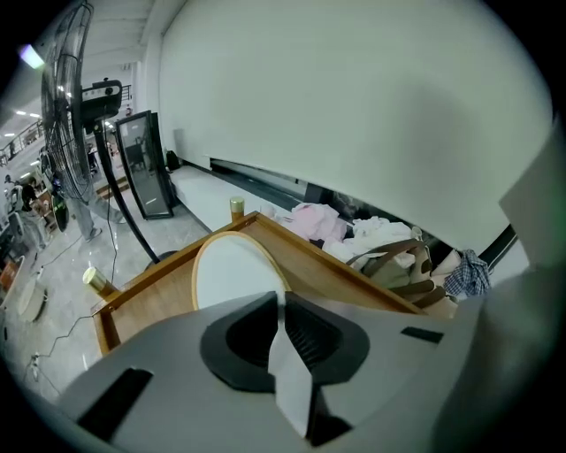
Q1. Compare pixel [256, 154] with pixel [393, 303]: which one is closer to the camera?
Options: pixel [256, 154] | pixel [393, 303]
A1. pixel [393, 303]

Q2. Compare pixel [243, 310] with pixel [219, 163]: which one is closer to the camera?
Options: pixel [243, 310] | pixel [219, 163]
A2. pixel [243, 310]

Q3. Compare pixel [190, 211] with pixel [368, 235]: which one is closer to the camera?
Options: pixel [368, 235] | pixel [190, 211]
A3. pixel [368, 235]

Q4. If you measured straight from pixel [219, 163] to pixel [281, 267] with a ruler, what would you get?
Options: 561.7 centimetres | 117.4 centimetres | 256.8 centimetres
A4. 117.4 centimetres

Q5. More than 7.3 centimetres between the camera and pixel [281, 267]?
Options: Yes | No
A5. Yes

